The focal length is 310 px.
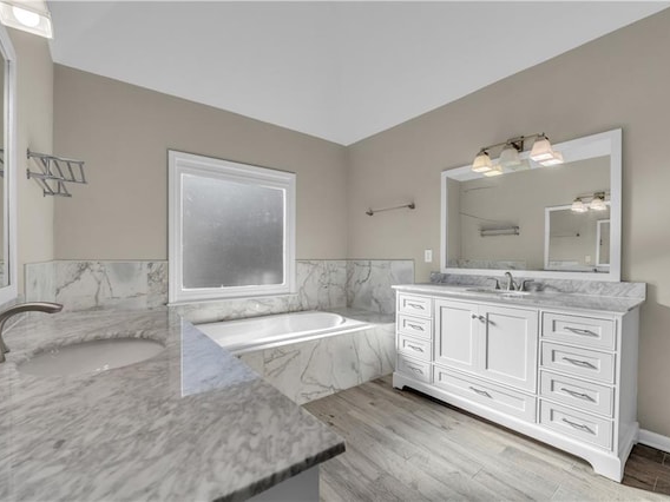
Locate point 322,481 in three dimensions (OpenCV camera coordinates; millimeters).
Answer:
(-66, 1186, 1604)

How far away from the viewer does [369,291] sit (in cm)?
361

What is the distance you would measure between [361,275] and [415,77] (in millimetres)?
2095

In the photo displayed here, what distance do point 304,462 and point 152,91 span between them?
306 centimetres

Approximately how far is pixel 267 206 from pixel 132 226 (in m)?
1.27

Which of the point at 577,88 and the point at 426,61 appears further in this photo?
the point at 426,61

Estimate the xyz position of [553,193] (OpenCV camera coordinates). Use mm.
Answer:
(1607, -421, 2345)

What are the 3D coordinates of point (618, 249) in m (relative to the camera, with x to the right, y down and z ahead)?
(1.77, -0.01, 2.01)

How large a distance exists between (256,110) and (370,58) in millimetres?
1169

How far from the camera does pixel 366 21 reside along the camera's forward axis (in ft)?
8.30

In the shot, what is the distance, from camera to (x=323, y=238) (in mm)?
3710

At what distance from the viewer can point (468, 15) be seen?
2224 millimetres

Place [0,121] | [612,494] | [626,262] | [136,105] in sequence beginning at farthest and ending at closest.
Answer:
[136,105] → [626,262] → [612,494] → [0,121]

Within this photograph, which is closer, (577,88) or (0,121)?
(0,121)

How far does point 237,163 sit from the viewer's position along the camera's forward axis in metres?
3.04

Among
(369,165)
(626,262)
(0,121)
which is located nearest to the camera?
(0,121)

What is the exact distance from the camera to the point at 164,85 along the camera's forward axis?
2.57m

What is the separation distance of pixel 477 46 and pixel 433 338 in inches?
88.2

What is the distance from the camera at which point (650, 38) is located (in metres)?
1.91

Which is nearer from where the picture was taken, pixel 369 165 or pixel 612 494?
pixel 612 494

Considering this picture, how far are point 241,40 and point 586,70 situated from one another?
2.50 m

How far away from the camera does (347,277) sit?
391cm

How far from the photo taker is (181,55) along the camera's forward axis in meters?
2.41
